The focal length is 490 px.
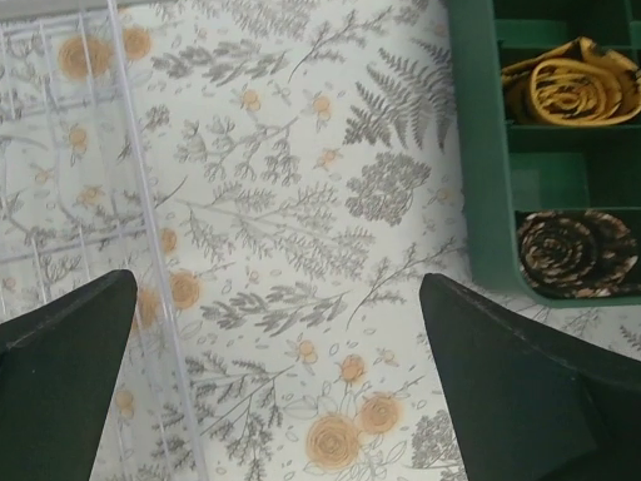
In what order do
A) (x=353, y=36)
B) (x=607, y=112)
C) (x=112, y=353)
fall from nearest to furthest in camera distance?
(x=112, y=353) < (x=607, y=112) < (x=353, y=36)

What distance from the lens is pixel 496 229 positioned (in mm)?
344

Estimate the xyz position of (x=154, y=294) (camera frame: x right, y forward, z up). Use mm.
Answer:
(-125, 363, -41)

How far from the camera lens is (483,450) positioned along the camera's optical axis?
11.0 cm

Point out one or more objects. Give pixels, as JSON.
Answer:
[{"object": "clear wire dish rack", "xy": [16, 232]}]

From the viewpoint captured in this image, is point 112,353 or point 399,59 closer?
point 112,353

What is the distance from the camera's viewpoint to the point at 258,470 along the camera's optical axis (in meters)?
0.36

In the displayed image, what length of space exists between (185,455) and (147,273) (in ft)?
0.45

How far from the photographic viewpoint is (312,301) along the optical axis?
38.0 cm

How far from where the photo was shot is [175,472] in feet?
1.16

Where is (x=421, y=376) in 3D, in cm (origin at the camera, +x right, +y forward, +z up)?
(7.7, 38.7, -10.4)

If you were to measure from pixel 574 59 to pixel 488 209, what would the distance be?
12.9 centimetres

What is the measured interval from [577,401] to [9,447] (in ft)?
0.30

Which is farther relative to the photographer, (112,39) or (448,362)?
(112,39)

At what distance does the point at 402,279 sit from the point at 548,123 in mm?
154

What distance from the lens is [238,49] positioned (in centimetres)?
39.3

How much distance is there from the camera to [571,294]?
12.77 inches

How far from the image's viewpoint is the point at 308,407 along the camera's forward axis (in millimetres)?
372
